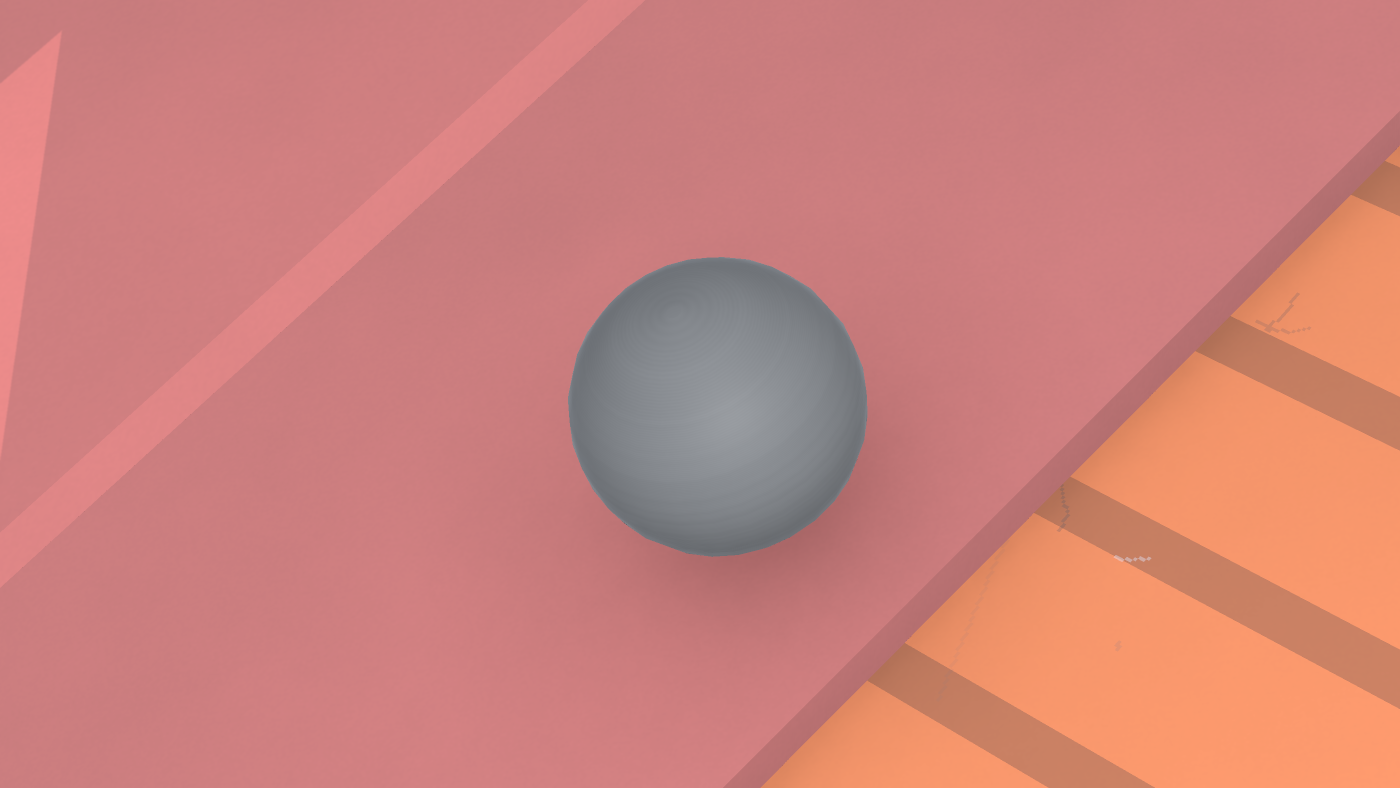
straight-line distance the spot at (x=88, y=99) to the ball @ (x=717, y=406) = 110 mm
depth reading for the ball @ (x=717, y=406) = 551 mm
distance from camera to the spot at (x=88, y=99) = 484 mm
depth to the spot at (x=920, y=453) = 586 mm
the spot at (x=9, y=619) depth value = 620 mm
